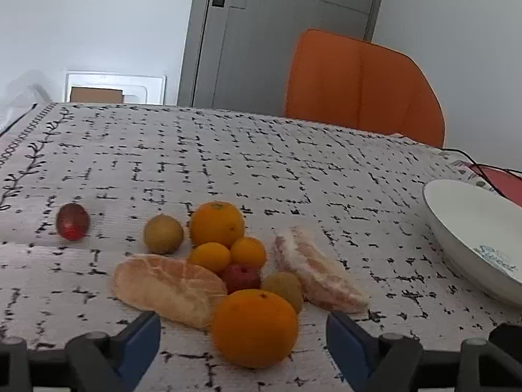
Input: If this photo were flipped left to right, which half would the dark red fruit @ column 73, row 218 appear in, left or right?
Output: Right.
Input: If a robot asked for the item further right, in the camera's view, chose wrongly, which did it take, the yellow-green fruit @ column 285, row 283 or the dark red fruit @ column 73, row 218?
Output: The dark red fruit.
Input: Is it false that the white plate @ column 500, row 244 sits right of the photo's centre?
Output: No.
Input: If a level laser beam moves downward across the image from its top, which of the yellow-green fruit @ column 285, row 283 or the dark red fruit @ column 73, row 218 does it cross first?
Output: The dark red fruit.
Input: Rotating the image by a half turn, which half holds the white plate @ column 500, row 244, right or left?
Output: Left.
